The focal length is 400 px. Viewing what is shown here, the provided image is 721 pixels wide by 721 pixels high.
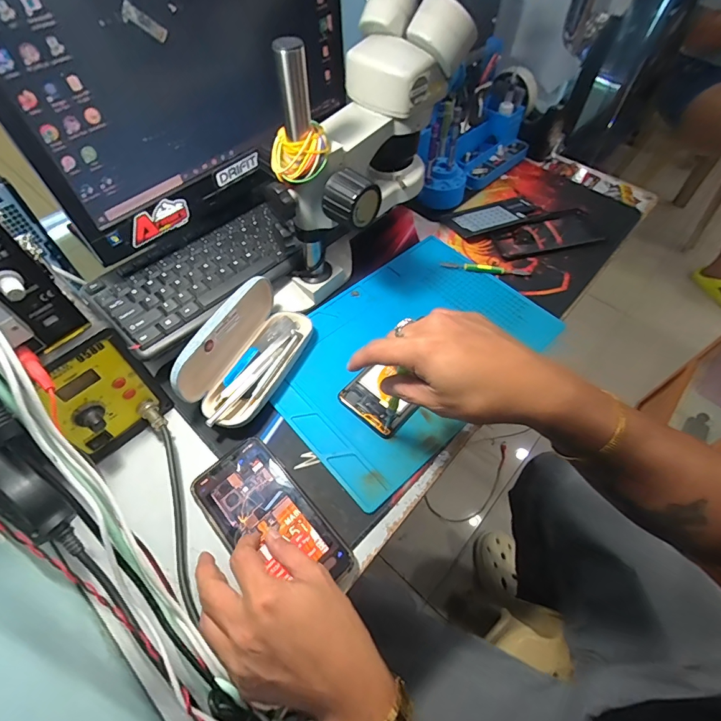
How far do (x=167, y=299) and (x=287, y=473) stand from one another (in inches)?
9.36

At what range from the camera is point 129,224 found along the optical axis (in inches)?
16.28

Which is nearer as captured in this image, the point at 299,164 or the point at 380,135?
the point at 299,164

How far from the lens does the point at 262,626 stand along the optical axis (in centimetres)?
26.3

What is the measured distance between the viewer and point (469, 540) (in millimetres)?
1009

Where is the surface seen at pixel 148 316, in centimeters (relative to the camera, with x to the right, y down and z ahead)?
(-23.1, -4.8, 43.3)

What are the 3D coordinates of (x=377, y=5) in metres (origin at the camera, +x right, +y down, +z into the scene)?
(0.017, -0.348, 0.390)

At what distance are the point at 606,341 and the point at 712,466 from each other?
4.524ft

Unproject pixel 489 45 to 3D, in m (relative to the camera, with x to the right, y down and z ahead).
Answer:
(0.200, -0.490, 0.619)

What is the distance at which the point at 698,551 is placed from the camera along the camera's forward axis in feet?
1.013

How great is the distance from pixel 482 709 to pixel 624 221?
27.24 inches

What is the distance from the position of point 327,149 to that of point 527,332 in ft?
1.073

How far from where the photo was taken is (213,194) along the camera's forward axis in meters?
0.465

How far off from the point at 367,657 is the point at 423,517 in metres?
0.823

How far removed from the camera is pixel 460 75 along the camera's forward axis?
569 millimetres

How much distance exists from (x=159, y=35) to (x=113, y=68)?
0.166ft

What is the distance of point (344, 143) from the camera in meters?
0.455

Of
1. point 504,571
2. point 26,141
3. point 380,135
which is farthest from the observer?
point 504,571

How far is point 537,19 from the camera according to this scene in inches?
24.00

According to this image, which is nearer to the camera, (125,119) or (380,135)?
(125,119)

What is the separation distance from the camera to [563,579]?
21.94 inches

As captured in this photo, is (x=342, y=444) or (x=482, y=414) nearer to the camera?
(x=482, y=414)

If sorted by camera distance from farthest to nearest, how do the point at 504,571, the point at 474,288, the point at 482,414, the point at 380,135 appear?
the point at 504,571 → the point at 474,288 → the point at 380,135 → the point at 482,414
